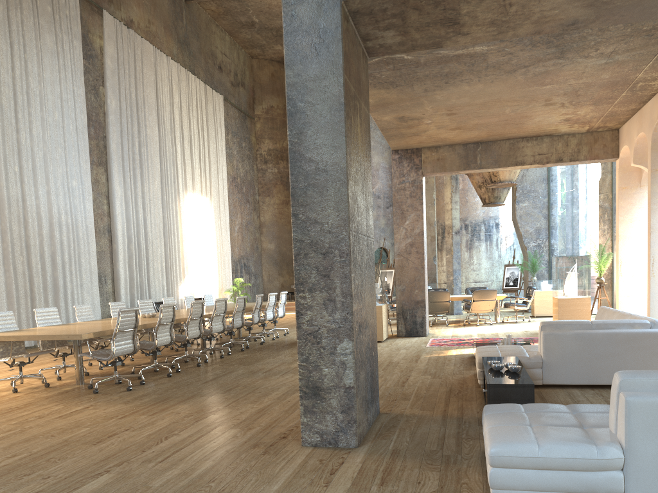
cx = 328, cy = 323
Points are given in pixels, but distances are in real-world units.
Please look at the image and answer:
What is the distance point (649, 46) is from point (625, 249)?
4.90 meters

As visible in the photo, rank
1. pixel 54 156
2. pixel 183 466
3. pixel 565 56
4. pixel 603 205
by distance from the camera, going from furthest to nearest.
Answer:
1. pixel 603 205
2. pixel 54 156
3. pixel 565 56
4. pixel 183 466

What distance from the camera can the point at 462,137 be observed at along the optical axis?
10.7 m

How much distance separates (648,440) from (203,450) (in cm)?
302

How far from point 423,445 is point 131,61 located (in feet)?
52.4

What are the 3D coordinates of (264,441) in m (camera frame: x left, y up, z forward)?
(0.52, -0.96, 4.53)

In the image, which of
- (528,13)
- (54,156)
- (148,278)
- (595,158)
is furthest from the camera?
(148,278)

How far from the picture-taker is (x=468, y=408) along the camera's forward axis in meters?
5.38

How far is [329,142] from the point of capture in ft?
13.5

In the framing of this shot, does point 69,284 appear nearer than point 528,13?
No

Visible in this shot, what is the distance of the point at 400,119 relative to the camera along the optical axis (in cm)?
927

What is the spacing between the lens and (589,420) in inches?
134

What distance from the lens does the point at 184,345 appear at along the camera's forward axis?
892 cm

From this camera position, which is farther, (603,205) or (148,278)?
(148,278)

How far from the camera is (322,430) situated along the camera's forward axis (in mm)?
4328

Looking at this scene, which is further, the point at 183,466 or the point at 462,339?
the point at 462,339

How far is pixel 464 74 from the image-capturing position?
23.9 ft

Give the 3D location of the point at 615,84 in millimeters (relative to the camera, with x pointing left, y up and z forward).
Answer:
(-4026, 3356, 7942)

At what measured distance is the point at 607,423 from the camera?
131 inches

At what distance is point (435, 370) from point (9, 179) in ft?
32.3

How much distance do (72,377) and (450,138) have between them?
25.8 feet

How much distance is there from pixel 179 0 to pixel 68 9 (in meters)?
6.86

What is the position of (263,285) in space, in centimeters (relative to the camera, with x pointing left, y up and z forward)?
(311, 179, 2690)
